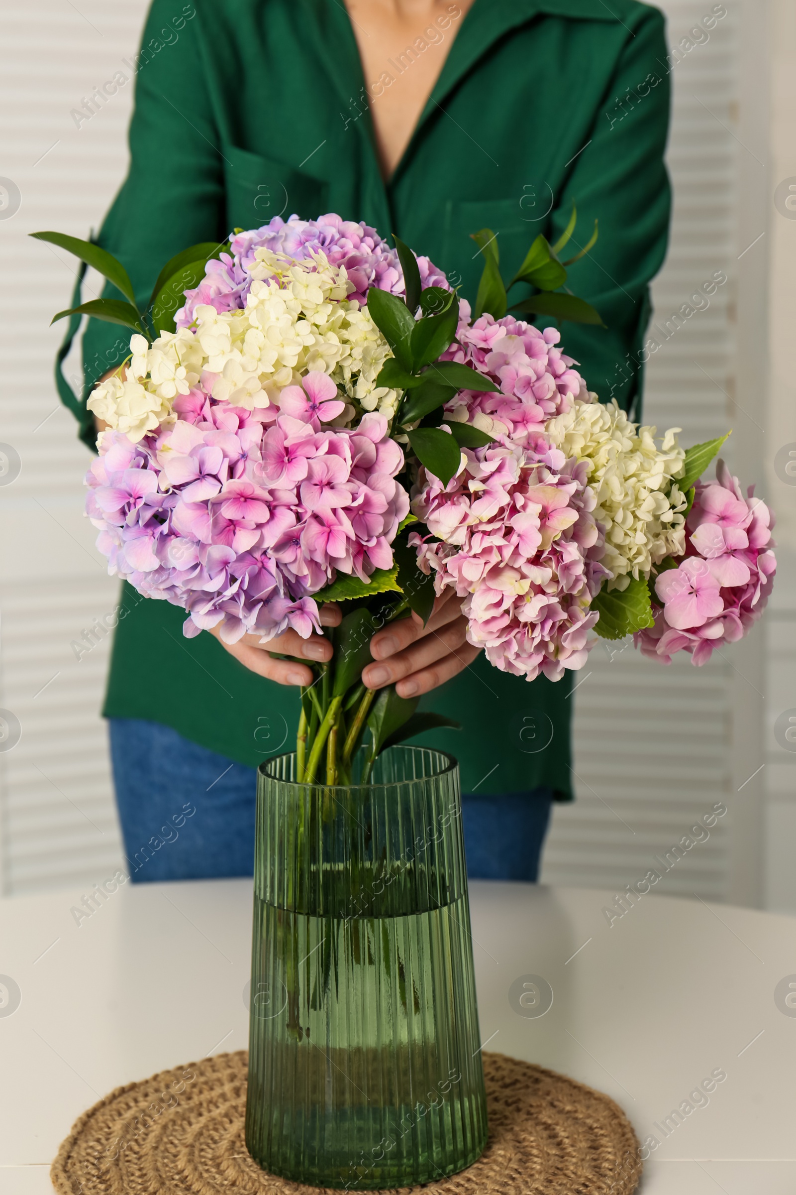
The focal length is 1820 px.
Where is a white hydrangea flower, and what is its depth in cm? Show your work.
Location: (627, 485)
Edges: (593, 402), (657, 562)
Apparent size = √((657 − 593)² + (562 − 402)²) = 172 px
Real size ≈ 9.8 cm
Distance = focal length × real size / apparent size = 1820 × 9.8 / 172 = 103.7 cm
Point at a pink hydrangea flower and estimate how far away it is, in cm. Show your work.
Location: (248, 511)
Edges: (98, 527), (403, 489)
Apparent size = √((403 − 98)² + (527 − 489)²) = 307 px
Real size ≈ 16.5 cm
Distance = focal length × real size / apparent size = 1820 × 16.5 / 307 = 97.8 cm
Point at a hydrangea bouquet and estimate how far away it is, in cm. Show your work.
Location: (400, 467)
Edges: (66, 312), (764, 593)
Apparent size = √((764 − 66)² + (593 − 312)²) = 752 px
Real size ≈ 41.7 cm
Distance = focal length × real size / apparent size = 1820 × 41.7 / 752 = 100.9 cm
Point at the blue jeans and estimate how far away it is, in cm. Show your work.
Location: (221, 797)
Edges: (117, 797), (540, 840)
Apparent size = √((540 − 117)² + (840 − 797)²) = 425 px
Real size ≈ 40.5 cm
Distance = focal length × real size / apparent size = 1820 × 40.5 / 425 = 173.4 cm
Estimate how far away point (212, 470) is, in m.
0.969
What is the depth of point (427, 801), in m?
1.091
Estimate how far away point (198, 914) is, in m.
1.532
